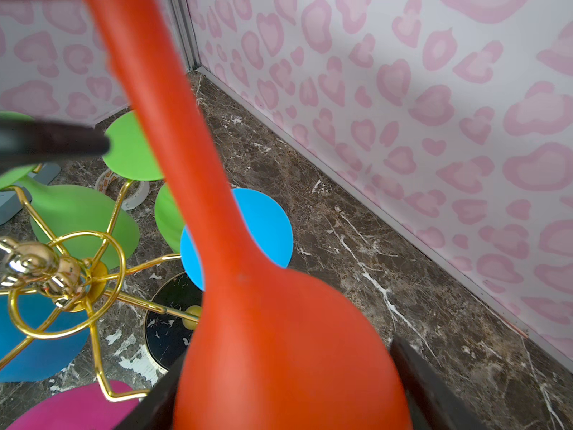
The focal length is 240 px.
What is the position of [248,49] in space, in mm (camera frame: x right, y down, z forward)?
(-85, -354, 557)

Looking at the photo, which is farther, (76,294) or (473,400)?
(473,400)

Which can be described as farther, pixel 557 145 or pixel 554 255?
pixel 554 255

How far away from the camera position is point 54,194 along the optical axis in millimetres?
243

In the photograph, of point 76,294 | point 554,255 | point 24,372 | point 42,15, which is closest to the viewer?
point 76,294

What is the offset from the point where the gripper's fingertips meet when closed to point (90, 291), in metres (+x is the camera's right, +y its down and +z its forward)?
(-0.137, -0.002, 0.077)

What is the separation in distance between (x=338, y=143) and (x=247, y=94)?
300 millimetres

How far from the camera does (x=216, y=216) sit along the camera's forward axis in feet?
0.157

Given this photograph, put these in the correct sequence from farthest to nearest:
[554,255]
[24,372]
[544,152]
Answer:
[554,255] > [544,152] > [24,372]

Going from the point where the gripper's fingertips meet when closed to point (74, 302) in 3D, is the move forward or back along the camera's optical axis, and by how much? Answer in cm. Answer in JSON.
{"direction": "forward", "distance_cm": 6.7}

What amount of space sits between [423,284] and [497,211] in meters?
0.182

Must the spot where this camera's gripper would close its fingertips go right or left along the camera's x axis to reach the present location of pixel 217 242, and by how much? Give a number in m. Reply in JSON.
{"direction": "left", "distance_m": 0.017}

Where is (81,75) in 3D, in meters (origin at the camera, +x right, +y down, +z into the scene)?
(-0.470, -0.301, 0.578)

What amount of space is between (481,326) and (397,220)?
0.812 feet

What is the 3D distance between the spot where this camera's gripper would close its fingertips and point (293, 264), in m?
0.386

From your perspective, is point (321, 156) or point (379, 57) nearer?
point (379, 57)

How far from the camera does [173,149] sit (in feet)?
0.145

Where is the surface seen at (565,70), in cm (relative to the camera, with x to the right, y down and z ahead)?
(29.9, -14.6, 24.5)

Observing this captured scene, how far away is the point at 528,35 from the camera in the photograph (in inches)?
9.85

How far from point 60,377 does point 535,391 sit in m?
0.794

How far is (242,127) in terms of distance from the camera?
2.037ft

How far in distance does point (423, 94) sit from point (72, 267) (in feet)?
1.458

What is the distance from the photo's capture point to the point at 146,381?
386mm

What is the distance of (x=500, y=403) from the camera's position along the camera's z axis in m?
0.396

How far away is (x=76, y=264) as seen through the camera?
16.0 centimetres

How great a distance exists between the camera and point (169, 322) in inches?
16.06

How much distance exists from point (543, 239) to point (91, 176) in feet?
2.754
